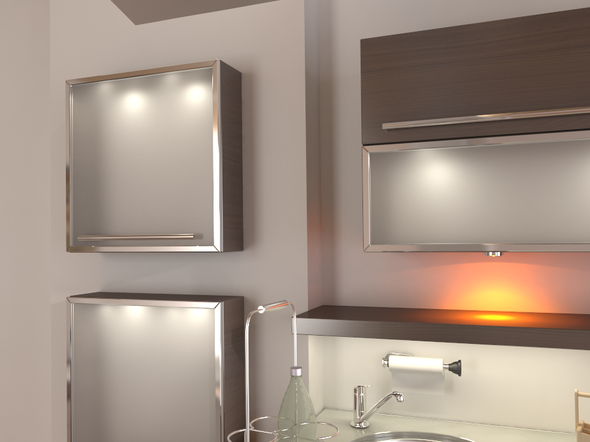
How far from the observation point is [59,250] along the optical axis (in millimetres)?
2148

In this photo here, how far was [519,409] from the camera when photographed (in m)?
1.70

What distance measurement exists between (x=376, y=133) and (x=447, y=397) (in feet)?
2.85

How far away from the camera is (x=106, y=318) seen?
187 centimetres

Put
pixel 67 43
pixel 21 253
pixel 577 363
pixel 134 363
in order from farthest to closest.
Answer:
1. pixel 21 253
2. pixel 67 43
3. pixel 134 363
4. pixel 577 363

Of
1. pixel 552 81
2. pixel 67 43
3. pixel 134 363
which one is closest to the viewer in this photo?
pixel 552 81

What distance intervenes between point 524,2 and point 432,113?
21.6 inches

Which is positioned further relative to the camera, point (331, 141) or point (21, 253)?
point (21, 253)

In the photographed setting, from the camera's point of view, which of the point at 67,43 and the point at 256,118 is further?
the point at 67,43

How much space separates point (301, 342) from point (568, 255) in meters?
0.85

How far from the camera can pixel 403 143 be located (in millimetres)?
1531

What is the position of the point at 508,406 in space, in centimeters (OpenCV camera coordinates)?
(65, 57, 171)

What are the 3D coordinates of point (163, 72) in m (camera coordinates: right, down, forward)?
(-0.42, -0.48, 1.81)

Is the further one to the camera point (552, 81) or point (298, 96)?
point (298, 96)

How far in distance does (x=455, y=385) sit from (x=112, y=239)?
47.0 inches

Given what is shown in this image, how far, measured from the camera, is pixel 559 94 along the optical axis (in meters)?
1.40

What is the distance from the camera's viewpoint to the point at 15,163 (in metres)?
2.43

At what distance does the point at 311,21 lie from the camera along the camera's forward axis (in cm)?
188

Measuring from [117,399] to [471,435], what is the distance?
3.69 feet

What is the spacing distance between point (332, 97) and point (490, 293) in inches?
32.6

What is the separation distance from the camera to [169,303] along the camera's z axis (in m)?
1.78

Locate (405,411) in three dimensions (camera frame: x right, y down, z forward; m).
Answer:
(0.36, 0.62, 1.82)

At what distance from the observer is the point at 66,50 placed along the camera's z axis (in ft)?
7.07
